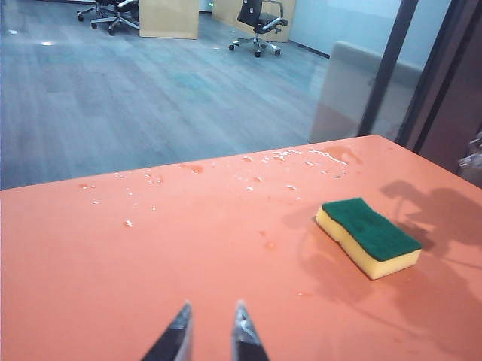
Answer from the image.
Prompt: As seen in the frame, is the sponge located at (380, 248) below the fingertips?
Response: No.

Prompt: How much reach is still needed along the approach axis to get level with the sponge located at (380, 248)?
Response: About 222 mm, forward only.

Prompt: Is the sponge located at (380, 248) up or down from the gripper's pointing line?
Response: Go down.

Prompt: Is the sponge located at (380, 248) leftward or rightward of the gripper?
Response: right

